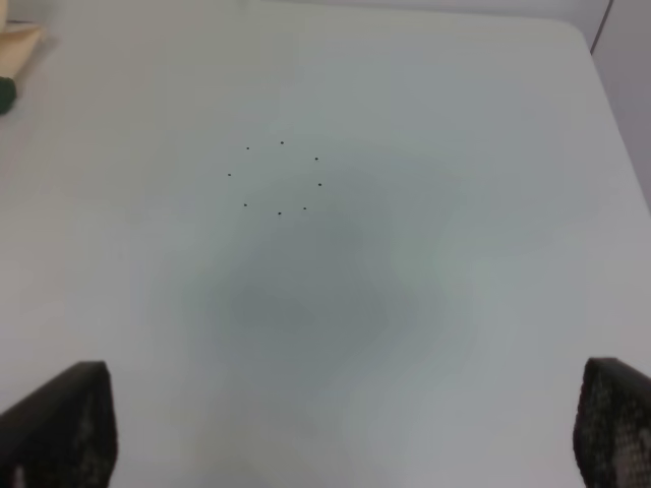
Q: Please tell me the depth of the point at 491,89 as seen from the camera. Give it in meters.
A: 0.600
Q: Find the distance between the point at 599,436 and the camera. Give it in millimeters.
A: 112
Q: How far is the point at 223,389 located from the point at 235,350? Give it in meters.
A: 0.030
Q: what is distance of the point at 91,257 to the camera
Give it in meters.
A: 0.468
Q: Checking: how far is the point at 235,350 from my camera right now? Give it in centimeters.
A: 41.6
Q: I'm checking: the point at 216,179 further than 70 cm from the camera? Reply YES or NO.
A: NO
